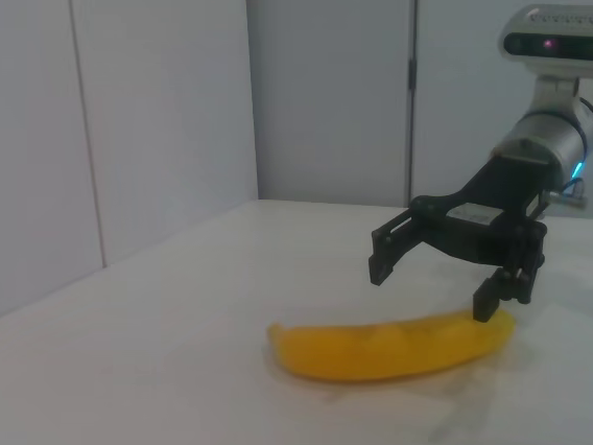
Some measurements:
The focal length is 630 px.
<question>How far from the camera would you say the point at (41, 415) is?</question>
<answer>About 16.2 inches.</answer>
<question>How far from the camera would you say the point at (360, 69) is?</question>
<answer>About 35.9 inches.</answer>
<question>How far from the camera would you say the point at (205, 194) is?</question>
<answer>About 34.2 inches.</answer>
